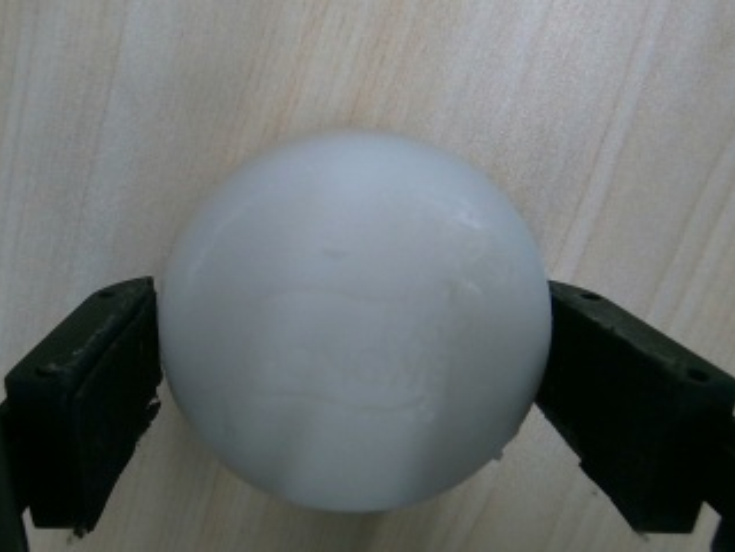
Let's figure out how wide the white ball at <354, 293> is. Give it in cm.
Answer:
5.7 centimetres
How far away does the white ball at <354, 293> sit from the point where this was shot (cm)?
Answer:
6.7 centimetres
